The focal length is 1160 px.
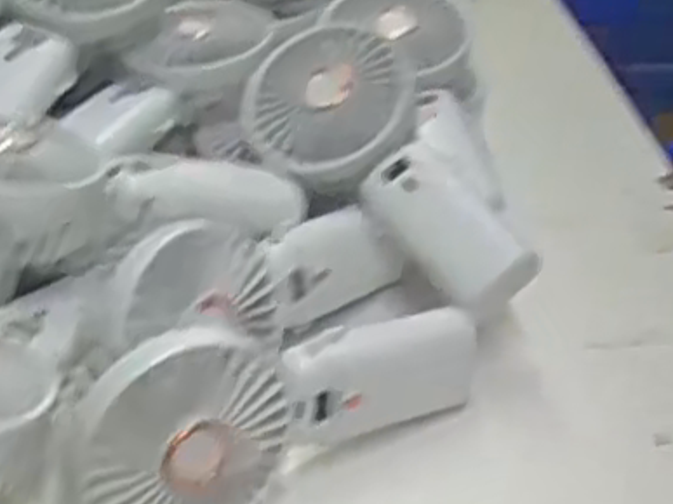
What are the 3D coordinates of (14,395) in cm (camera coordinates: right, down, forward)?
(-11.6, 5.1, 42.8)

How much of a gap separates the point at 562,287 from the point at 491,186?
6.9 centimetres

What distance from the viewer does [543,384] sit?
540 mm

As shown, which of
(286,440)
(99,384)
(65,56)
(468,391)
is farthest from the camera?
(65,56)

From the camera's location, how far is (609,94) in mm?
768

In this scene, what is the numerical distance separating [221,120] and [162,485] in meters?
0.277

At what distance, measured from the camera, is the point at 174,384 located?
43.4cm

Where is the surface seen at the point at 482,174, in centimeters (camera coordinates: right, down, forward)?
(7.4, -3.9, 58.4)

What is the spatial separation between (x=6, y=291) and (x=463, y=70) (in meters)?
0.299

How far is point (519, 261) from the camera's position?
1.735ft

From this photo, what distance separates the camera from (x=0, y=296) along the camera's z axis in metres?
0.505

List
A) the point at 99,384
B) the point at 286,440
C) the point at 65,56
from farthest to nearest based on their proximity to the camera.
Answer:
the point at 65,56
the point at 286,440
the point at 99,384

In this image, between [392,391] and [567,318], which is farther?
[567,318]

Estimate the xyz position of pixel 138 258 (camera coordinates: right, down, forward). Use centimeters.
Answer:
(-8.0, 0.2, 47.8)

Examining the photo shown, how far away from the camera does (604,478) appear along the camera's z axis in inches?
19.48

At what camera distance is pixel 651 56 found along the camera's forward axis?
5.732 ft

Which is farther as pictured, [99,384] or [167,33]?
[167,33]

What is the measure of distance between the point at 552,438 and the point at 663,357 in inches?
3.32

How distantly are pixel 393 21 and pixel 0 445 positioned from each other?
0.335 metres

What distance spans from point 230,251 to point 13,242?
0.303 feet

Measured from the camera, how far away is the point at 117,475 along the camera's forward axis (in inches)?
16.73

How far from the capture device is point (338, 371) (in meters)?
0.480

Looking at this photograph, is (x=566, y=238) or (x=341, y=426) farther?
(x=566, y=238)
